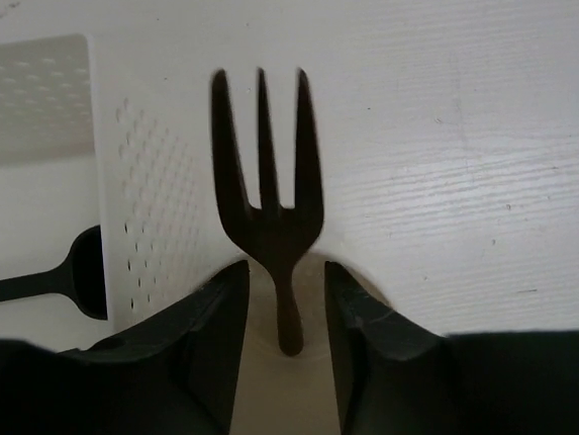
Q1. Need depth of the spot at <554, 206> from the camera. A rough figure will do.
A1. 198 mm

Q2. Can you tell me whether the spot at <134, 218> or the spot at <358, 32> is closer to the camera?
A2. the spot at <134, 218>

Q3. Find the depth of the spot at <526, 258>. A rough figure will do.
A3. 197 mm

